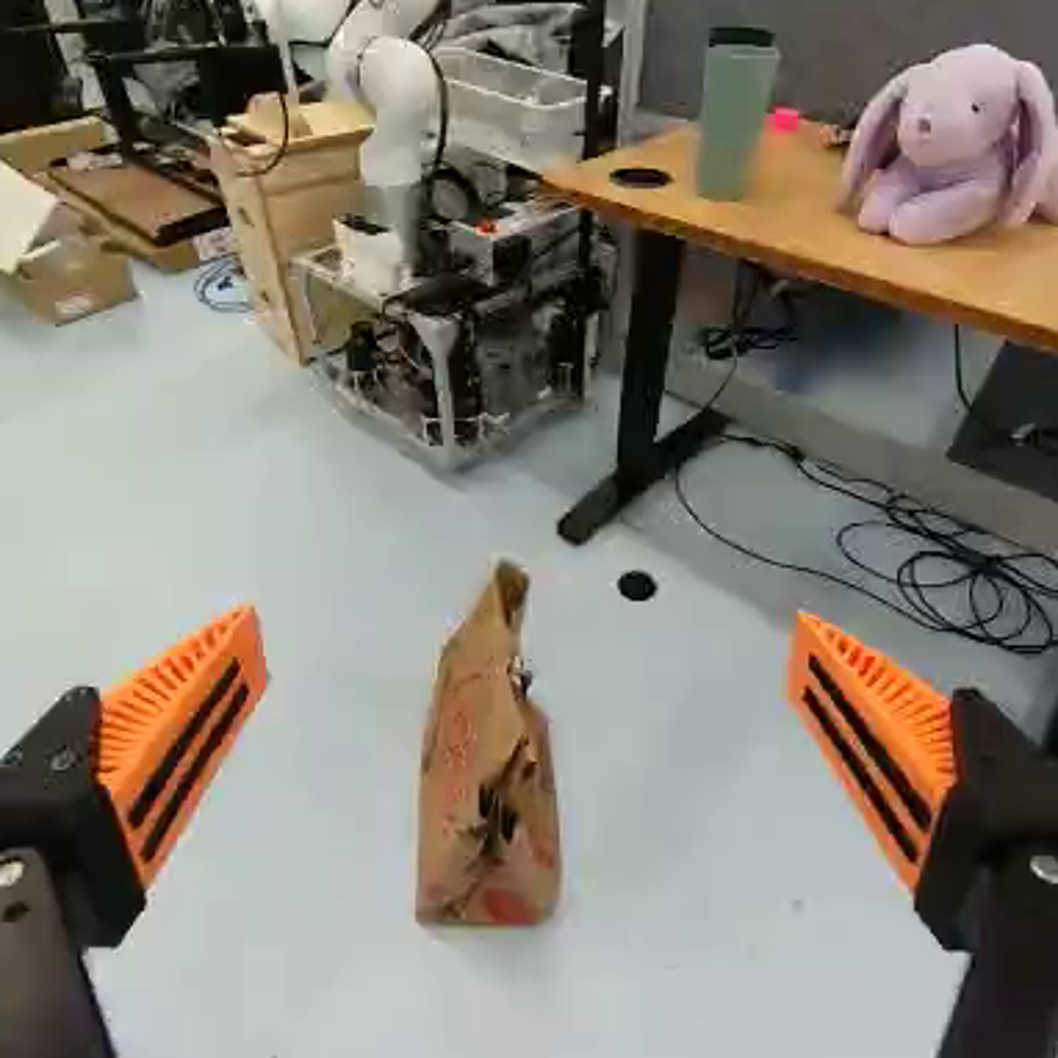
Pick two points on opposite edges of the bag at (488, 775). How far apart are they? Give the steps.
Real size ≈ 44.0 cm
Opposite edges: (488, 574), (488, 926)
Size in pixels = 926 − 574 = 352 px
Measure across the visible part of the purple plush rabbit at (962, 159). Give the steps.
Real size ≈ 19.4 cm
Opposite edges: (947, 51), (973, 235)
Size in pixels = √((973 − 947)² + (235 − 51)²) = 186 px
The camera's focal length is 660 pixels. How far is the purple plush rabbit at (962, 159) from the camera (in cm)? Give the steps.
Depth = focal length × real size ÷ size in pixels = 660 × 19.4 ÷ 186 = 68.8 cm
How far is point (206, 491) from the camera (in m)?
1.478
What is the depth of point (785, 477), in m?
1.520
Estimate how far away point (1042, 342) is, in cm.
62.3
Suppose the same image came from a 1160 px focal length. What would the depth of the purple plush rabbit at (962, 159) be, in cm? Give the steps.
Depth = focal length × real size ÷ size in pixels = 1160 × 19.4 ÷ 186 = 121.0 cm
